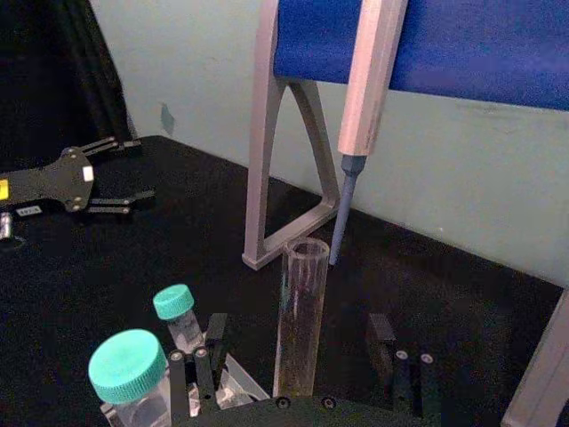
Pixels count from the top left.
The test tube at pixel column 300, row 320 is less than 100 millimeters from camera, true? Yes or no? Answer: no
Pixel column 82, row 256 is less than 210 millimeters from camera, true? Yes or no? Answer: no
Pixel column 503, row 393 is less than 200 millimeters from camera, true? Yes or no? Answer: no
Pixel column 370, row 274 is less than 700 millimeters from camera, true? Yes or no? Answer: yes
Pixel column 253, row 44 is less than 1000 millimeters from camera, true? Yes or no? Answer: yes
